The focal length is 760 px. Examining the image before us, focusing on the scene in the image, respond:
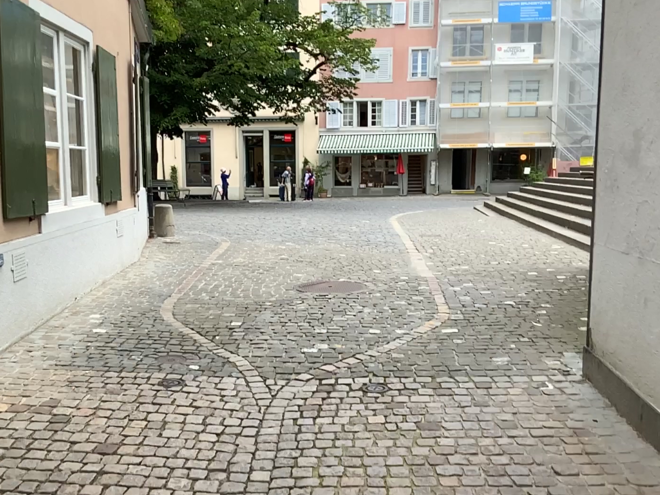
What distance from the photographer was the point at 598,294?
4120mm

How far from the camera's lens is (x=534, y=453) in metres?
3.48

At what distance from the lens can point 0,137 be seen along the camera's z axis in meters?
4.79

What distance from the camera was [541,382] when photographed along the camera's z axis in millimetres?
4533

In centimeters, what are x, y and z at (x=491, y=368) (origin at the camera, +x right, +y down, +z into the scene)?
(101, 76, 482)

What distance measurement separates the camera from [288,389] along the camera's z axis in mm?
4458

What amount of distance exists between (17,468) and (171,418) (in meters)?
0.88

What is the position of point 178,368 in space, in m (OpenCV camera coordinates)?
(-0.97, 0.77, 4.77)

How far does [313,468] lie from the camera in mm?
3370

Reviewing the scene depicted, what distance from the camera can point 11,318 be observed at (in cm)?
475

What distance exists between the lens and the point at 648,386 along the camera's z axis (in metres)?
3.56

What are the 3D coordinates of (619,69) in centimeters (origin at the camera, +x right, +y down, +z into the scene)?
(145, -89, 393)

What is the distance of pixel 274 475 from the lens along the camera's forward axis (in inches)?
130
